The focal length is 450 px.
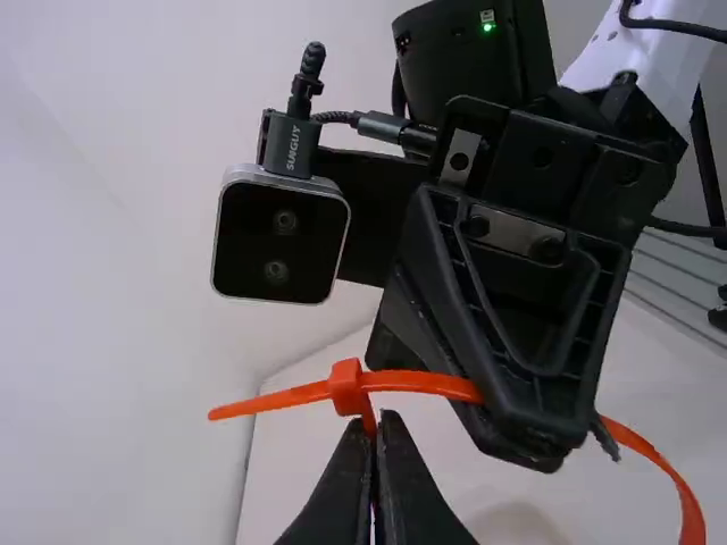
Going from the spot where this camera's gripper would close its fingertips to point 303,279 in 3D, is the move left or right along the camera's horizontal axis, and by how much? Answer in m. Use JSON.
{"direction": "left", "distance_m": 0.024}

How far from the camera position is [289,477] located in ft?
2.250

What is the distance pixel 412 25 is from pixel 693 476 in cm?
47.3

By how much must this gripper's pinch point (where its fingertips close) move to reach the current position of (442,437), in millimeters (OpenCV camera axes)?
(95, 187, 514)

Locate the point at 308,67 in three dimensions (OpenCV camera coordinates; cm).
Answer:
(-2.0, -6.6, 13.8)

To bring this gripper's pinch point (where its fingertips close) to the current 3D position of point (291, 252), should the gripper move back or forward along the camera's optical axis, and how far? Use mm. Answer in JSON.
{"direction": "forward", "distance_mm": 54}

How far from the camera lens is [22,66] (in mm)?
745

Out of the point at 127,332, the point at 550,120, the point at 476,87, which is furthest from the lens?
the point at 127,332

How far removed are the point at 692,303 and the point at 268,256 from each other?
23.96 inches

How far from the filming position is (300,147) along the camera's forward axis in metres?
0.145

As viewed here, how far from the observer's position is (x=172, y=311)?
2.732ft

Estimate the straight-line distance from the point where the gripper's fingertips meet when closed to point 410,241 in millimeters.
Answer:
59

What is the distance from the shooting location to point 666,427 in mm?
470

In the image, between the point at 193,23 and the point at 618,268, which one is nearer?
the point at 618,268

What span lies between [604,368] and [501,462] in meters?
0.187

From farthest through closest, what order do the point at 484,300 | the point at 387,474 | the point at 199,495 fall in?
the point at 199,495, the point at 484,300, the point at 387,474

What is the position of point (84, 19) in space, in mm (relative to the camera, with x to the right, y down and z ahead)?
(-481, -428, 732)

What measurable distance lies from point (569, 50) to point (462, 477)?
77.0 centimetres

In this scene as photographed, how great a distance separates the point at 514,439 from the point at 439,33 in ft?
0.603

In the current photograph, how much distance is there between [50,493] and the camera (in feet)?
1.450

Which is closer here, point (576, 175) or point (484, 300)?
point (484, 300)

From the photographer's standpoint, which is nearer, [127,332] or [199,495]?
[199,495]

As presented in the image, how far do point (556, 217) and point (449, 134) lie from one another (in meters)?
0.044

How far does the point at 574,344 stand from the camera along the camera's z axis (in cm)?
9.5

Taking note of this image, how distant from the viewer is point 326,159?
155 millimetres

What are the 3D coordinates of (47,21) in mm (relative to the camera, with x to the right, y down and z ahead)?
(-538, -423, 727)

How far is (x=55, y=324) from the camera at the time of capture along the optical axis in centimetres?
56.2
